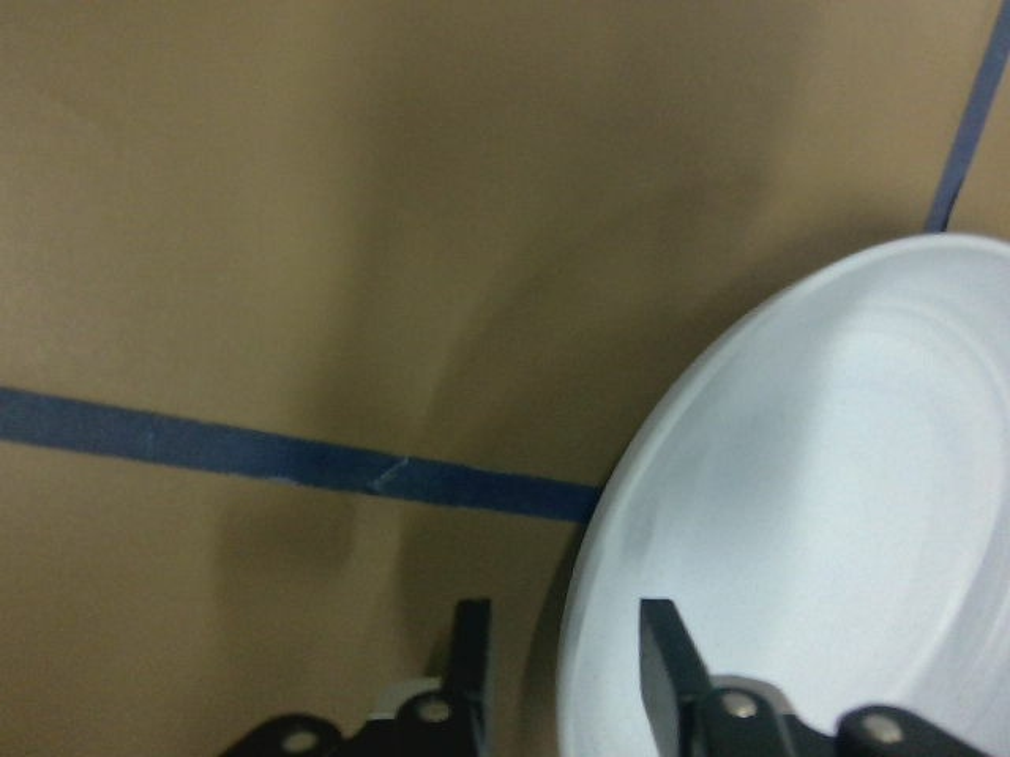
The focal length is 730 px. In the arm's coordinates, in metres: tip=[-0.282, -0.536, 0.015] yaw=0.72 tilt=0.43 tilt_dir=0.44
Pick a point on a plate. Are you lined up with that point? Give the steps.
Plate: pixel (811, 492)
Spot straight below the gripper: (566, 643)
Error right in the picture ≈ 0.092 m
Error up in the picture ≈ 0.011 m
Picture right, in the arm's axes = (cos(yaw), sin(yaw)) = (cos(0.72), sin(0.72)) = (0.752, 0.659)
Picture up, in the arm's axes = (-sin(yaw), cos(yaw)) = (-0.659, 0.752)
Move = error right * picture right + error up * picture up = 0.092 * (0.752, 0.659) + 0.011 * (-0.659, 0.752) = (0.062, 0.069) m
Target = tip + move = (-0.282, -0.536) + (0.062, 0.069) = (-0.220, -0.467) m
Distance to move = sqrt(0.062^2 + 0.069^2) = 0.093 m
Lined up (within 0.02 m)? 0.093 >= 0.02, so no
